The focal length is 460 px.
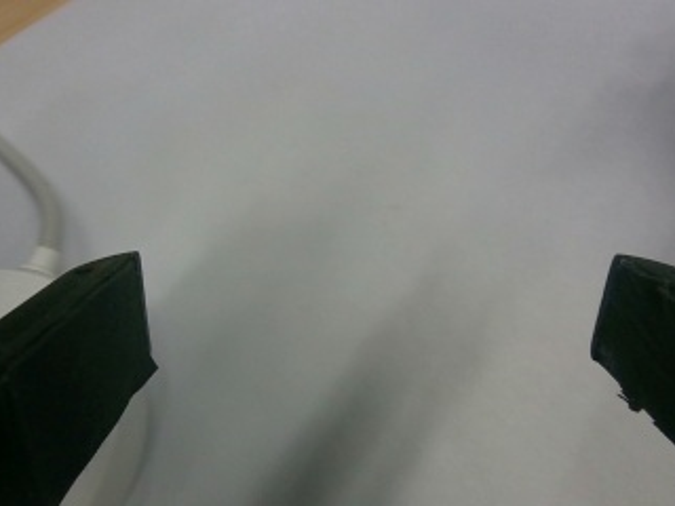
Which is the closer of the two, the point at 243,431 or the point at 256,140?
the point at 243,431

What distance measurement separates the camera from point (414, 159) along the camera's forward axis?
9.20 inches

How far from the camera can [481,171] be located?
23.1cm

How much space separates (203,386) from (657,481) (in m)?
0.174

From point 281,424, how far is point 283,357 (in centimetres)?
2.6

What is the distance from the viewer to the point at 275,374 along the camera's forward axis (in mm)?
184

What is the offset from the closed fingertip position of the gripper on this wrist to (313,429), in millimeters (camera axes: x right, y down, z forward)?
(-16, 60, 62)

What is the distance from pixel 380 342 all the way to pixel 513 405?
0.187 feet

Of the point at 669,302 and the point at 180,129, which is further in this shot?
the point at 180,129

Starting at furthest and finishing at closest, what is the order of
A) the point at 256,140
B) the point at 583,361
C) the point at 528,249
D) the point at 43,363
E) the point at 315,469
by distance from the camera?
the point at 256,140, the point at 528,249, the point at 583,361, the point at 315,469, the point at 43,363

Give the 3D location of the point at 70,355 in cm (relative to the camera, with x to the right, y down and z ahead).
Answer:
(-3.9, 1.5, 6.6)

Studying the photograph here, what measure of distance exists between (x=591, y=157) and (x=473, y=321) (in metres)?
0.114

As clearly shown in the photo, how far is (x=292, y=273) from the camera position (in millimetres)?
204

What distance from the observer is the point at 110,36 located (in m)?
0.271

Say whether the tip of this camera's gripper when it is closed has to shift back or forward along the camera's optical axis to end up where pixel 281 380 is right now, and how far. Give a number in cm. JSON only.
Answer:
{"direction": "forward", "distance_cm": 6.9}

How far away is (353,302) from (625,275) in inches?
5.03

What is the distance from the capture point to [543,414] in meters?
0.180

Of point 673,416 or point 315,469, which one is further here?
point 315,469

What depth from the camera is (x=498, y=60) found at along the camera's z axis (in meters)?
0.267

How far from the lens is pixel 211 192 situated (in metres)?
0.222

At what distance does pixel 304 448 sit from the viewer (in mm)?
172

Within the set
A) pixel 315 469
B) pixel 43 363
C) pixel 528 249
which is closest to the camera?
pixel 43 363

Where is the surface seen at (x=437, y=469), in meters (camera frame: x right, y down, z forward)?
(0.037, 0.080, 0.170)

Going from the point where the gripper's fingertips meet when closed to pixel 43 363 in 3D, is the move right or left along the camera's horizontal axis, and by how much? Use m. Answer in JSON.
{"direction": "left", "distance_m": 0.047}

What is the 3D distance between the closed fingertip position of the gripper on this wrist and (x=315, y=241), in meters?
0.100

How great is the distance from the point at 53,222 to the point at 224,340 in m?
0.102

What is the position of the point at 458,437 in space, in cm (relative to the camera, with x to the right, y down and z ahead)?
(4.6, 7.0, 17.5)
